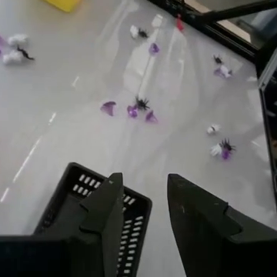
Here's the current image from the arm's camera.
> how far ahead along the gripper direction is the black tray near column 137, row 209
Around 0.171 metres.
